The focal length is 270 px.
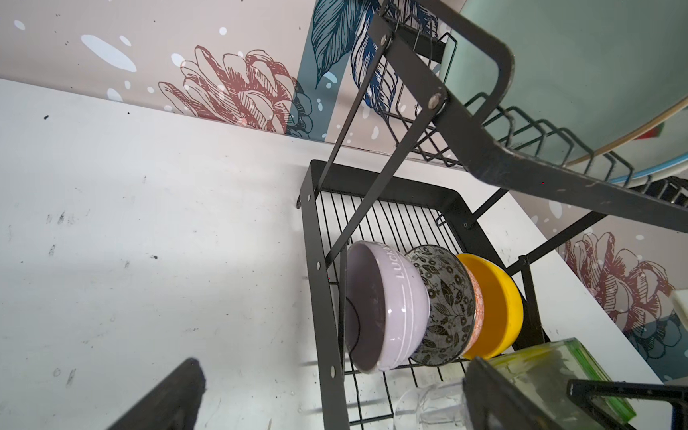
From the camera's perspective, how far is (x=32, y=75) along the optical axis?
369 mm

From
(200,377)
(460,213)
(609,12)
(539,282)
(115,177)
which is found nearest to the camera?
(200,377)

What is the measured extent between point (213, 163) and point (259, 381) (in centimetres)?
28.5

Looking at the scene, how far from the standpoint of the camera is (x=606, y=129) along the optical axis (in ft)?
0.509

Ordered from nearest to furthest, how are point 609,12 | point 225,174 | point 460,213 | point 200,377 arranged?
point 200,377 → point 609,12 → point 225,174 → point 460,213

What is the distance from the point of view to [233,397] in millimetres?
231

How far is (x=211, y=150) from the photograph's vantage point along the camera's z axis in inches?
15.99

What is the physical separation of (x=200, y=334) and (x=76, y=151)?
27.1 centimetres

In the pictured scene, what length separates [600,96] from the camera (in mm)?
163

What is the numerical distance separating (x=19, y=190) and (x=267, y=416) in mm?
330

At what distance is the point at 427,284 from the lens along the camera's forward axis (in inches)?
10.96

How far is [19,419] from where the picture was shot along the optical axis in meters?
0.174

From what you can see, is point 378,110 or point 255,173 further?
point 378,110

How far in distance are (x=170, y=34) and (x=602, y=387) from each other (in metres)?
0.620

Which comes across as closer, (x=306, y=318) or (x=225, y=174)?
(x=306, y=318)

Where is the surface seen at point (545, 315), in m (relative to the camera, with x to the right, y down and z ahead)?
(0.345, 0.162, 0.479)

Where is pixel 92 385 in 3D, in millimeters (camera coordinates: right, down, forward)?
(-196, 124, 199)

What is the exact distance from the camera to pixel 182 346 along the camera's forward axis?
0.238m

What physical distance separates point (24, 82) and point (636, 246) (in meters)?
1.107

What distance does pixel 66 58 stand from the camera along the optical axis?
368mm

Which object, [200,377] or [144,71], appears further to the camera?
[144,71]

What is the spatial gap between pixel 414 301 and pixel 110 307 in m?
0.270

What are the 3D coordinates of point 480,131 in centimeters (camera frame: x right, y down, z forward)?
(6.5, -3.7, 13.3)
